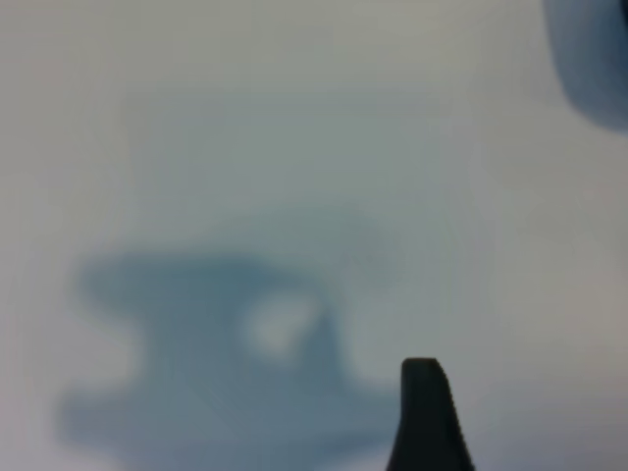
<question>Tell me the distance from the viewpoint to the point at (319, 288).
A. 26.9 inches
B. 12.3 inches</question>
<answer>B. 12.3 inches</answer>
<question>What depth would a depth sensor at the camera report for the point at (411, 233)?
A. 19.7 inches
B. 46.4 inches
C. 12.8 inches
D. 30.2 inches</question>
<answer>C. 12.8 inches</answer>
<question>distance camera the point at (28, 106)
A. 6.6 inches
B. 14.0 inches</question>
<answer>B. 14.0 inches</answer>
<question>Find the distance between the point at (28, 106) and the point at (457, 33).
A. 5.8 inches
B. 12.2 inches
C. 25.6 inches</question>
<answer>B. 12.2 inches</answer>
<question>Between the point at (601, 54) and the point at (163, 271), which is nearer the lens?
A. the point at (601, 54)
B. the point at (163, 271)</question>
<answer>B. the point at (163, 271)</answer>
